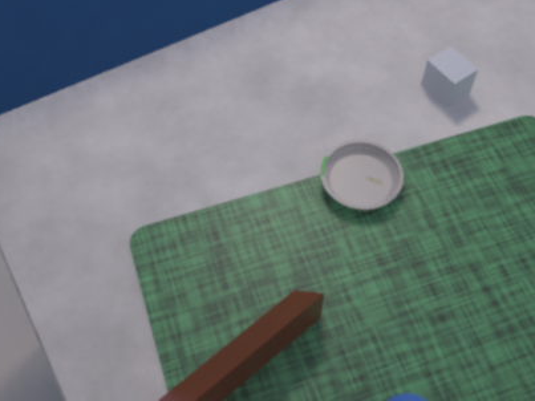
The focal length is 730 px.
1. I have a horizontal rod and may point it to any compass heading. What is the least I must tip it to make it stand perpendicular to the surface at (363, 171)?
90 degrees
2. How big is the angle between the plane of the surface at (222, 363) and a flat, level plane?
56 degrees
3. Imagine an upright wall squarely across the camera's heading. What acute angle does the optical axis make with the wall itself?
31 degrees
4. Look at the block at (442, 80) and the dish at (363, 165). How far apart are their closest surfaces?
0.078 metres
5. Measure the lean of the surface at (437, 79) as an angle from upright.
1 degree
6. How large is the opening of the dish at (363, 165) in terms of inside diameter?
0.060 metres
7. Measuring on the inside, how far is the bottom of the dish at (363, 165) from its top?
0.009 metres
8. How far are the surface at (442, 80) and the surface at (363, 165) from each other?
0.104 metres
